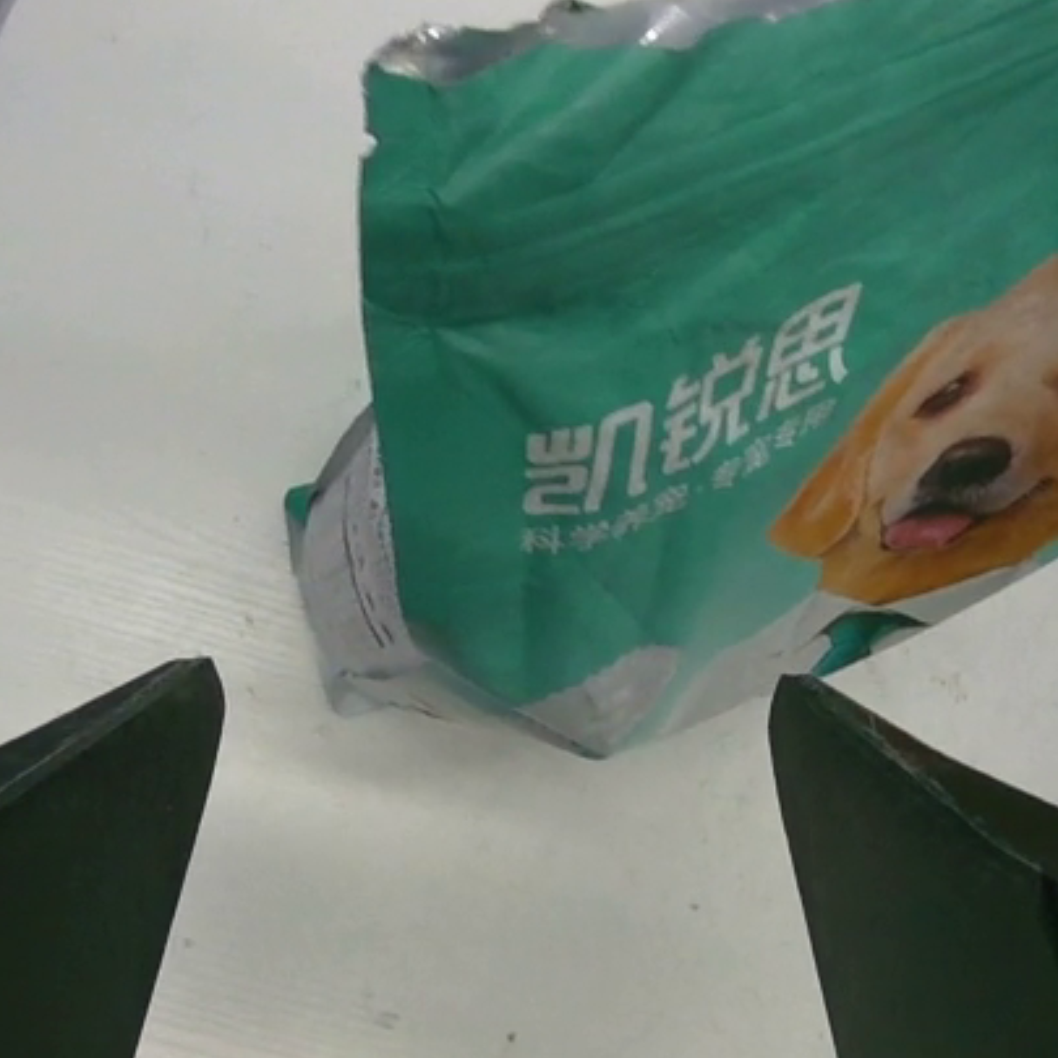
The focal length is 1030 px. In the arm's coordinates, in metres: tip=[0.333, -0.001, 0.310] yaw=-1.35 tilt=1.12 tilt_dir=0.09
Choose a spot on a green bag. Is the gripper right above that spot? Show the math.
Green bag: pixel (787, 325)
Spot straight below the gripper: (331, 756)
Gap right in the picture ≈ 0.037 m
Gap up in the picture ≈ 0.051 m
Picture right, in the arm's axes = (cos(yaw), sin(yaw)) = (cos(-1.35), sin(-1.35)) = (0.219, -0.976)
Picture up, in the arm's axes = (-sin(yaw), cos(yaw)) = (0.976, 0.219)
Move = gap right · picture right + gap up · picture up = 0.037 · (0.219, -0.976) + 0.051 · (0.976, 0.219) = (0.058, -0.025) m
Target = tip + move = (0.333, -0.001) + (0.058, -0.025) = (0.391, -0.026) m
Length of the move = √(0.058² + (-0.025)²) = 0.063 m
Lined up (within 0.02 m)? 0.063 ≥ 0.02, so no
